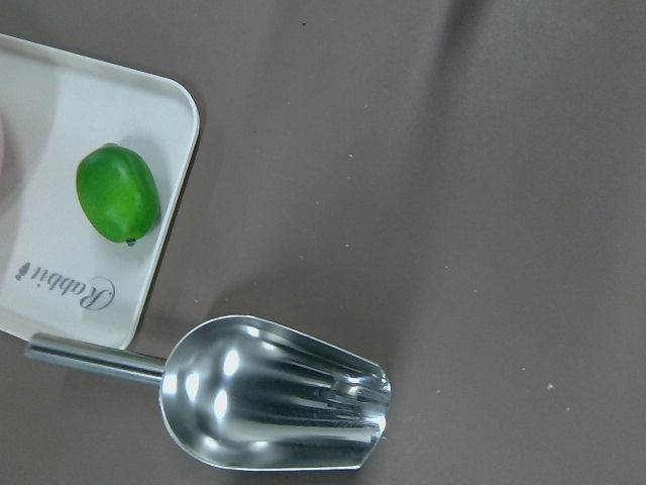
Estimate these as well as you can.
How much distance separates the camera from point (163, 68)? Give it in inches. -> 14.3 inches
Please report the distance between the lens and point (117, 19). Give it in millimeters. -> 372 millimeters
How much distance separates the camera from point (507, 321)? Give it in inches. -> 12.2 inches
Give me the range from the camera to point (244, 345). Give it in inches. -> 12.4 inches
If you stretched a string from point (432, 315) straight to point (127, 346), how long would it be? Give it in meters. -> 0.227 meters
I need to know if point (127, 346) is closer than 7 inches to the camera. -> no
